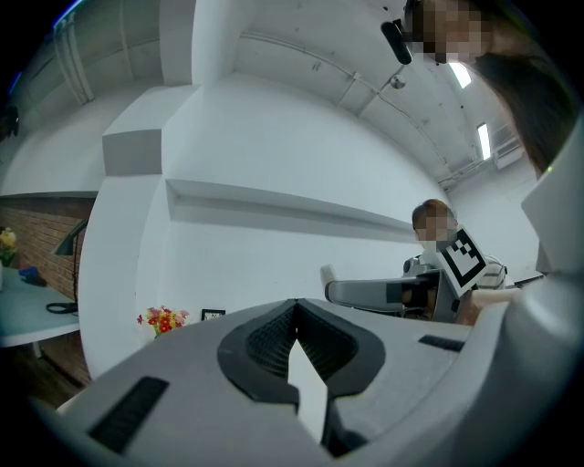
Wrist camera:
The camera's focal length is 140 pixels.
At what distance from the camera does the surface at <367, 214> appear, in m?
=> 0.948 m
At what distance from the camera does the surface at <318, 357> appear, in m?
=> 0.077 m
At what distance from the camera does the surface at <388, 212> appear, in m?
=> 1.004 m
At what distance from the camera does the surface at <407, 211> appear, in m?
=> 1.185 m
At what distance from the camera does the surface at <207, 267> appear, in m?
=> 0.606 m
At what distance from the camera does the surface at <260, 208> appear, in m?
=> 0.793 m
